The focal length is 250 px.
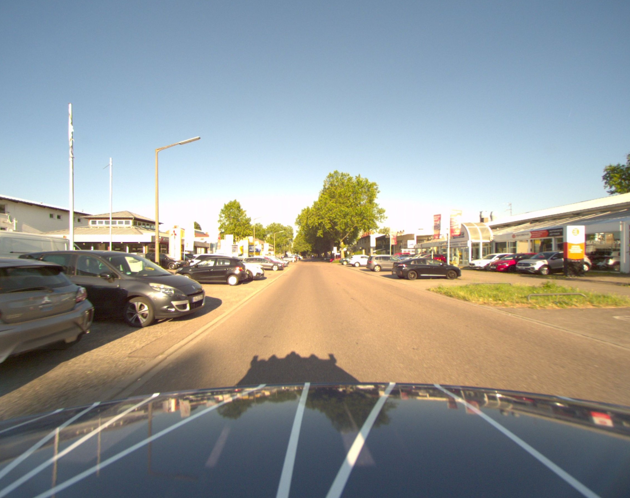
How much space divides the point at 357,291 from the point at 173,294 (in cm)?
702

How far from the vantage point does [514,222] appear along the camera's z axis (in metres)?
31.7

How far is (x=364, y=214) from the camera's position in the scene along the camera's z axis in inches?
1842

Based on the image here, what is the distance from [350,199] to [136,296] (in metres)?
50.4

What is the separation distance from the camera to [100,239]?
2648 centimetres

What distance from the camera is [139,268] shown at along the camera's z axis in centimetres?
598

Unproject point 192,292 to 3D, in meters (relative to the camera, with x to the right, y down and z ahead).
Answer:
(-3.03, 1.08, 6.06)

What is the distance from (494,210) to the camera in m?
45.3

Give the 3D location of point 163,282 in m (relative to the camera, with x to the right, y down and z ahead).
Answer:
(-3.66, 0.80, 5.92)

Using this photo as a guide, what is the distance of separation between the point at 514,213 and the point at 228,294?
46.3 m

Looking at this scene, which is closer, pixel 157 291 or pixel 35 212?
pixel 157 291

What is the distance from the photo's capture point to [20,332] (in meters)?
2.93

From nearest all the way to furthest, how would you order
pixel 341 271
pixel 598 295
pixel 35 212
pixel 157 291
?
pixel 157 291
pixel 598 295
pixel 341 271
pixel 35 212

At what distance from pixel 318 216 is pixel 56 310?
162ft

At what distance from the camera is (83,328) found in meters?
3.79

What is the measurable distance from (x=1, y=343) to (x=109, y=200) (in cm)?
1840

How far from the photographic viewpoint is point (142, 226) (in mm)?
35205

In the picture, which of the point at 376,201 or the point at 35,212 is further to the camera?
the point at 376,201

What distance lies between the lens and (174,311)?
525cm

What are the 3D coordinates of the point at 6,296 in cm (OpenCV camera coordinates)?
(-392, 59, 305)

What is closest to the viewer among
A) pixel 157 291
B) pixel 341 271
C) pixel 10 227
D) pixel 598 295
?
pixel 157 291

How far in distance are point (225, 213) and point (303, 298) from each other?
5479 centimetres

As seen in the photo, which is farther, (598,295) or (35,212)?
(35,212)
